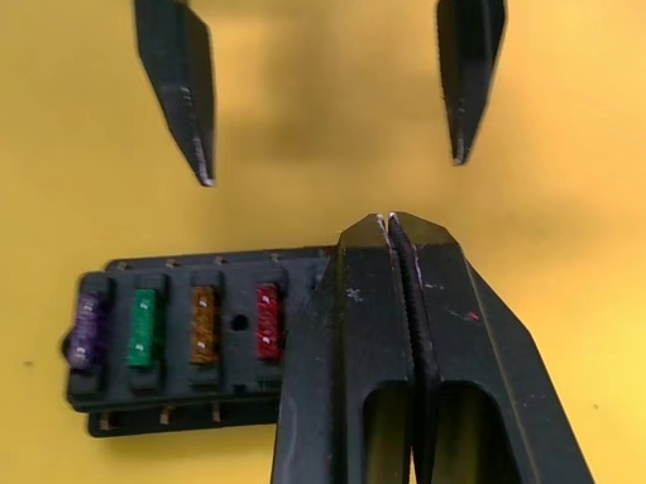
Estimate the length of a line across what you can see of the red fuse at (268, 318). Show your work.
True size ≈ 2.1 cm
Edge pixels: (268, 283), (268, 359)
Apparent size = 359 - 283 = 76 px
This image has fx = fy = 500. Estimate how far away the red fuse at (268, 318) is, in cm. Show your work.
Depth = focal length · true size / apparent size = 500 · 2.1 / 76 = 13.8 cm
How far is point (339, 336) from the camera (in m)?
0.06
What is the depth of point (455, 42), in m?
0.13
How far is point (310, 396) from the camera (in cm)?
5.8
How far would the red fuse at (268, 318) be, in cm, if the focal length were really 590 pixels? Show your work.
Depth = focal length · true size / apparent size = 590 · 2.1 / 76 = 16.3 cm
